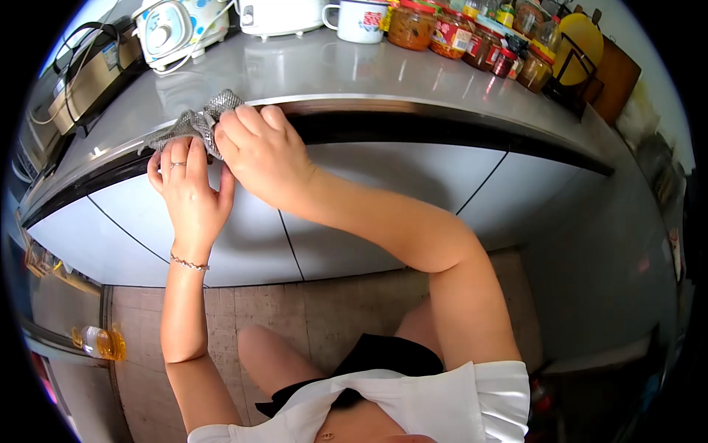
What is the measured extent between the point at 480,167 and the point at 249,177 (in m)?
0.416

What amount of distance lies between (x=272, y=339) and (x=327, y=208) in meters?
0.490

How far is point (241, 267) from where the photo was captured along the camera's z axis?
668mm

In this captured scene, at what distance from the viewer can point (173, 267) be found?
0.190 m

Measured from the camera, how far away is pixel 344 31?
1.023 feet

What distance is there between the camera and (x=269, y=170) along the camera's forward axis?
18.6 cm

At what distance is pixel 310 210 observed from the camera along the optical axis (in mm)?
217

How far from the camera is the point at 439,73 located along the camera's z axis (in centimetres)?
39.4

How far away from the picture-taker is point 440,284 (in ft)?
0.819

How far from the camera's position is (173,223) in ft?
0.605

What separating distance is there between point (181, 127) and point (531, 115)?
0.889 metres

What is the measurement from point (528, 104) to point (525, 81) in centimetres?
10.8

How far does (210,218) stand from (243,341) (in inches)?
18.44

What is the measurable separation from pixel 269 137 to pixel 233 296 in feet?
2.839

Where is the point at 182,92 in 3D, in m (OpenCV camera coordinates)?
(-0.365, -0.282, 0.310)

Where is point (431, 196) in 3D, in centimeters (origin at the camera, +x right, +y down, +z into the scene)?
(13.6, -5.4, 39.3)

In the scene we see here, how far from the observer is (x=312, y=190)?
0.207 metres

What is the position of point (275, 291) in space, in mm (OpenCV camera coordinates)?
(-328, 266, 858)
